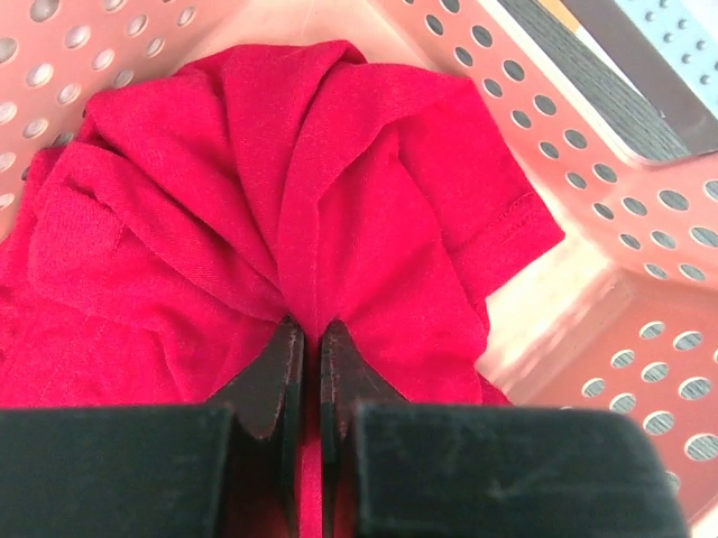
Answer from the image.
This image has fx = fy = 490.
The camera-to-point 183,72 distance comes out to 16.0 cm.
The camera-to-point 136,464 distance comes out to 3.1 cm.
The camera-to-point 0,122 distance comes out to 12.6 cm.
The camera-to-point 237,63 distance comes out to 15.4 cm.
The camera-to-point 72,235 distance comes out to 14.3 cm.
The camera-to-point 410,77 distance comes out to 15.7 cm.
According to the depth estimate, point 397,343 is 15.1 cm from the camera.
